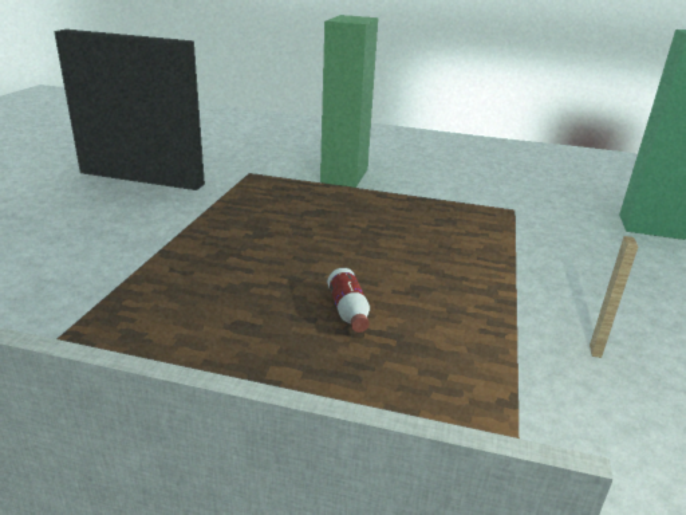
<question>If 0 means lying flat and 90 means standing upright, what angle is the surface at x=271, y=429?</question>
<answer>90 deg.</answer>
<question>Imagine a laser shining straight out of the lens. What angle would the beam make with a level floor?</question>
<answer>29 deg.</answer>
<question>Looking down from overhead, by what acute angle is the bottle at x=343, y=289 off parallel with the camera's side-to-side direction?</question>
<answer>77 deg.</answer>
